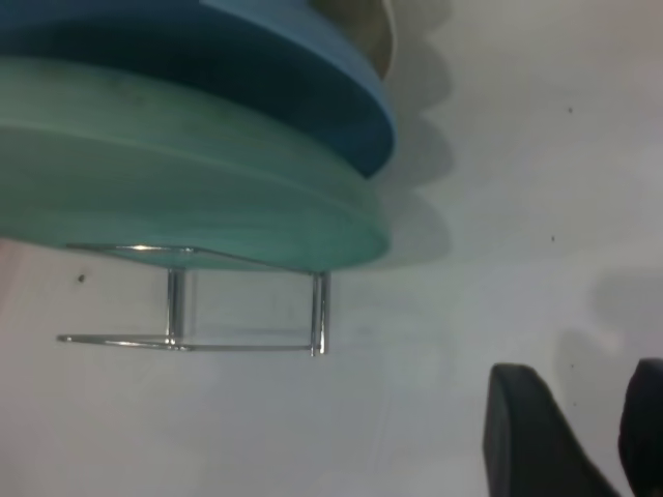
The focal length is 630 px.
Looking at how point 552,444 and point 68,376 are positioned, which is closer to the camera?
point 552,444

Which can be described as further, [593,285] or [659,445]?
[593,285]

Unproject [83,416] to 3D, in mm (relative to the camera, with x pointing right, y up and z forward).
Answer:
(-138, -93, 361)

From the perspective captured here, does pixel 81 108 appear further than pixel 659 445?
Yes

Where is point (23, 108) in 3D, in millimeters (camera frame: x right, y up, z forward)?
(-68, 33, 142)

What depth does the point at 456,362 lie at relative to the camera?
0.972 feet

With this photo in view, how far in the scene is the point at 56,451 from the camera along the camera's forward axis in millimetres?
365

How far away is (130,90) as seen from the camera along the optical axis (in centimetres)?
15.2

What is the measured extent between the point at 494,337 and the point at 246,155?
0.174m

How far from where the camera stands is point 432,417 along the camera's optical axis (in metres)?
0.296

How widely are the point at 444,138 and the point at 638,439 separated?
0.214 metres

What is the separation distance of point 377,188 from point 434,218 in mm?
34

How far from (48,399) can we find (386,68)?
0.273 metres

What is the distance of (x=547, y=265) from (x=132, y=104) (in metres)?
0.206

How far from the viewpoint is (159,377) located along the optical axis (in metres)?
0.349

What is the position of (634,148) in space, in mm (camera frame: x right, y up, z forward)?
(138, 47, 284)

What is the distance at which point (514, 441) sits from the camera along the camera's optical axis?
98 millimetres

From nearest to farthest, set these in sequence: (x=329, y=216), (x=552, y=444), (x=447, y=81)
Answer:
(x=552, y=444) → (x=329, y=216) → (x=447, y=81)

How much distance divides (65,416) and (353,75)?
0.900ft

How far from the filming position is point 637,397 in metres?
0.122

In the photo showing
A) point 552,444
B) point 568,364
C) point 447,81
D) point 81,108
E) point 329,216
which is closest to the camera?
point 552,444

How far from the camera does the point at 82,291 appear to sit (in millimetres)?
374

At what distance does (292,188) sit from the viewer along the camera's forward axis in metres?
0.176
